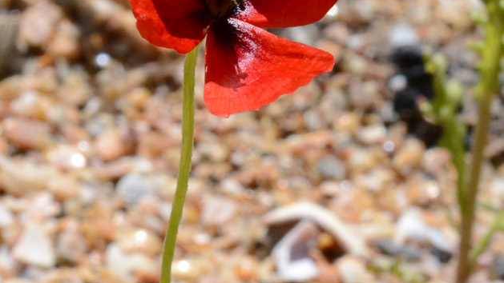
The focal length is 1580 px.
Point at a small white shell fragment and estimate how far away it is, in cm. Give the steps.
Position in the image: (323, 223)
Endpoints: (272, 209), (363, 241)
Size in the image = √((363 − 272)² + (241 − 209)²) = 96 px
Real size ≈ 2.1 cm
Distance from the camera = focal length × real size / size in the image = 1580 × 2.1 / 96 = 34.6 cm
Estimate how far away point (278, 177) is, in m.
0.353
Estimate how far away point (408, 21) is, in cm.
38.8
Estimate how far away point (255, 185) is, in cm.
35.2
